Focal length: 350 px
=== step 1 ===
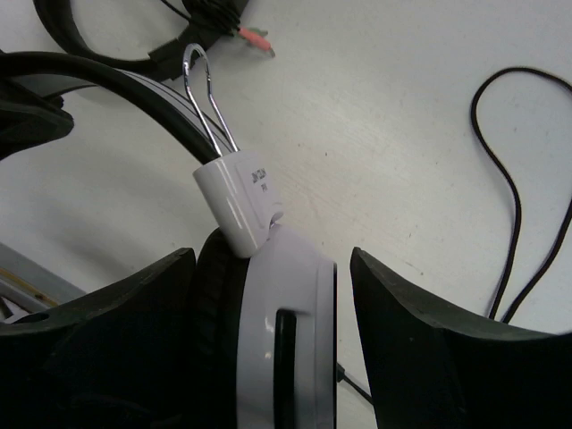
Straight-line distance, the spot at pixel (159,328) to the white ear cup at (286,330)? 41 millimeters
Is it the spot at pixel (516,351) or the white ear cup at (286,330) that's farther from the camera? the white ear cup at (286,330)
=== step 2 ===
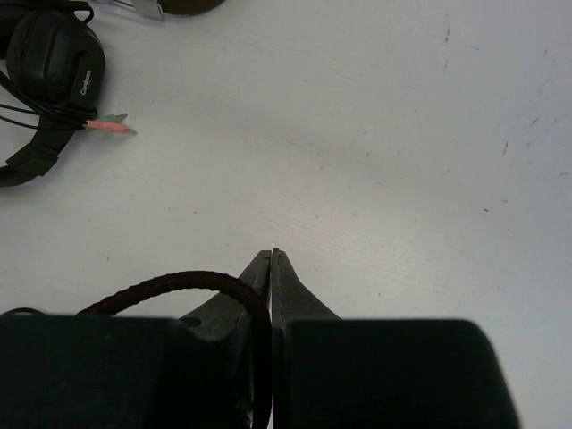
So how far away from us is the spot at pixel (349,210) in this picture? 337 millimeters
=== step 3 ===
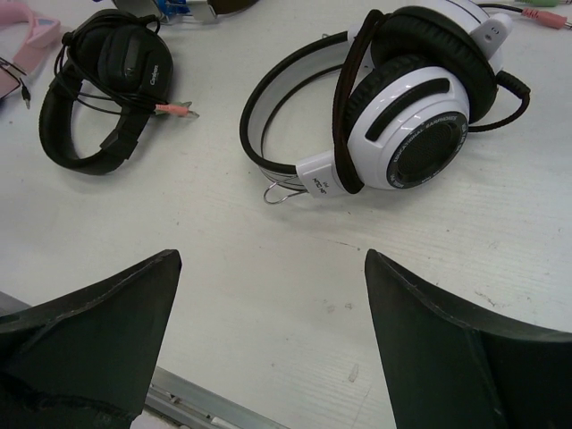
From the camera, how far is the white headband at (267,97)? 344 millimeters
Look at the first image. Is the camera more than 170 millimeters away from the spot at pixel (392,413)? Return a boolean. false
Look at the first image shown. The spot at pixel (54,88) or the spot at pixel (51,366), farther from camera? the spot at pixel (54,88)
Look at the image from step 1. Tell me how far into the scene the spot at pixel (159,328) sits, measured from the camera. 110 millimeters
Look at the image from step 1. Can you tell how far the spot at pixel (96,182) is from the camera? 293 millimeters
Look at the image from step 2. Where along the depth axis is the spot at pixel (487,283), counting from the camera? 331 millimeters
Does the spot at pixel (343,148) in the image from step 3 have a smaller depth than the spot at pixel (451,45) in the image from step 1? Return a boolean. true
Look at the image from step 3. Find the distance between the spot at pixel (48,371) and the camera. 68 millimeters
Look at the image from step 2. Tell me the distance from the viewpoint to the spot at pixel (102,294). 319 millimeters
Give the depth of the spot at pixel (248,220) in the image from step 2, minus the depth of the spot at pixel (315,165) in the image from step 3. 76 millimeters
